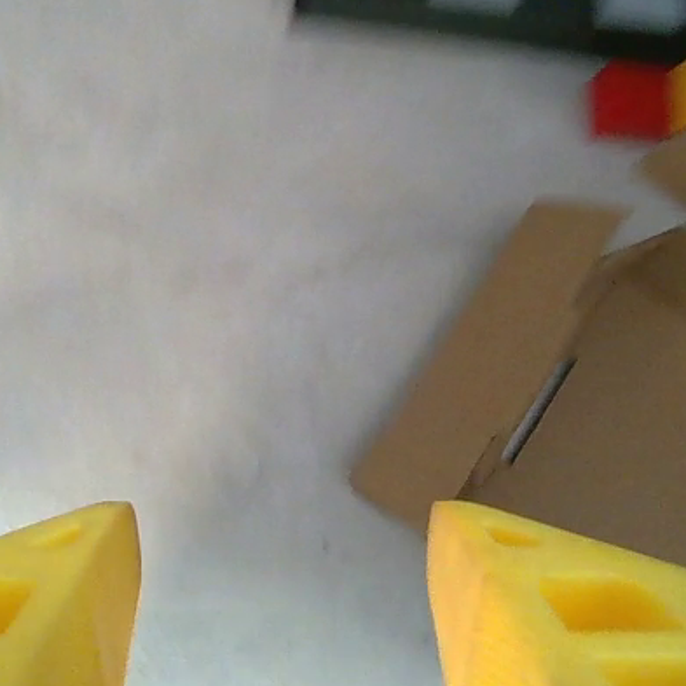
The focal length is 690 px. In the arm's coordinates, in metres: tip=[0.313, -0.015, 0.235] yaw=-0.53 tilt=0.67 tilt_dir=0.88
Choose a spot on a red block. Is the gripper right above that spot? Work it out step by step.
Red block: pixel (627, 93)
Where the gripper would land: (217, 460)
Error right in the image ≈ 0.189 m
Error up in the image ≈ 0.168 m
Image right, in the arm's axes = (cos(yaw), sin(yaw)) = (cos(-0.53), sin(-0.53)) = (0.863, -0.506)
Image up, in the arm's axes = (-sin(yaw), cos(yaw)) = (0.506, 0.863)
Move = error right × image right + error up × image up = 0.189 × (0.863, -0.506) + 0.168 × (0.506, 0.863) = (0.248, 0.049) m
Goal = tip + move = (0.313, -0.015) + (0.248, 0.049) = (0.561, 0.034) m
Distance to move = √(0.248² + 0.049²) = 0.253 m
Lined up (within 0.02 m)? 0.253 ≥ 0.02, so no
